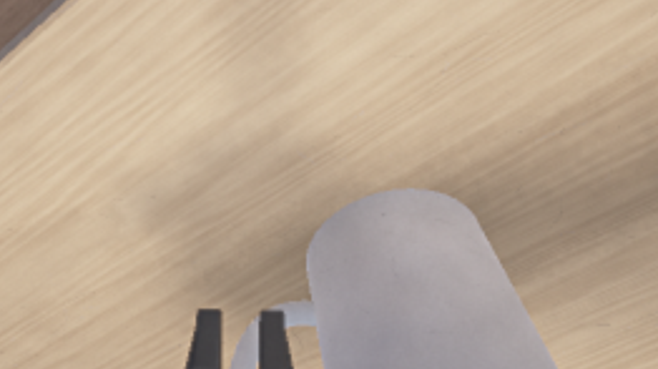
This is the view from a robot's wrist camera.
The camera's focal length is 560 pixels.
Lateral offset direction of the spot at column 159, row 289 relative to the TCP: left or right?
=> Left
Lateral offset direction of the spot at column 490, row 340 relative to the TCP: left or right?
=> Right
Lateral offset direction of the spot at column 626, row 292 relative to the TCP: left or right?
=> Right
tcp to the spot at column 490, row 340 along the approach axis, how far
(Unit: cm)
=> About 1.7 centimetres
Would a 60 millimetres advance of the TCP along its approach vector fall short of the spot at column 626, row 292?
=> Yes
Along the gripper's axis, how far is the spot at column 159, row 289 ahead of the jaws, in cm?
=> About 8.2 centimetres
